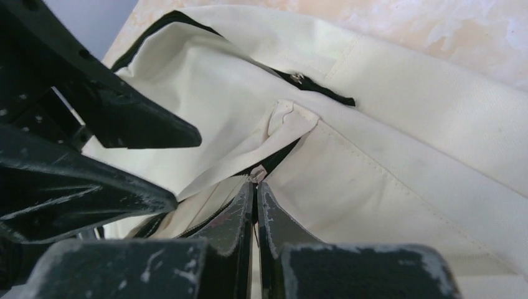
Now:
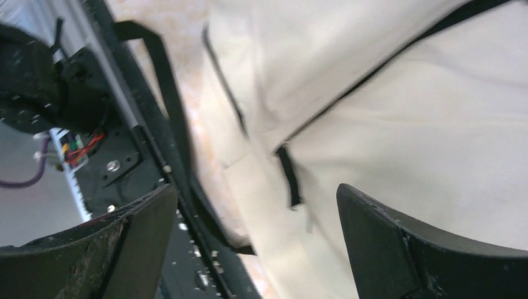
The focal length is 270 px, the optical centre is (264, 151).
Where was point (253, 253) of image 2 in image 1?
out of view
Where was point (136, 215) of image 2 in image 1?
on the gripper
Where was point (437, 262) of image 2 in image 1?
on the gripper
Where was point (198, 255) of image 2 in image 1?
out of view
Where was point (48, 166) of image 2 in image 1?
out of view
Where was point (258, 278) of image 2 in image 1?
out of view
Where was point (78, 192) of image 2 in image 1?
out of view
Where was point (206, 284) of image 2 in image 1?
out of view
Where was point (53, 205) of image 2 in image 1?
out of view
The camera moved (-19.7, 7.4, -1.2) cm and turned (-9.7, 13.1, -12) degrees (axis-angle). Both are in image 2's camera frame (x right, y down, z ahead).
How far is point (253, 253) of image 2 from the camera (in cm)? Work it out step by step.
Same point in image 1: out of view, so can't triangulate
Depth by eye ≈ 27.9 cm
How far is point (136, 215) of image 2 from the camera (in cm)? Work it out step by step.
Same point in image 1: it moves with the camera, so can't triangulate
Depth by eye ≈ 9.8 cm
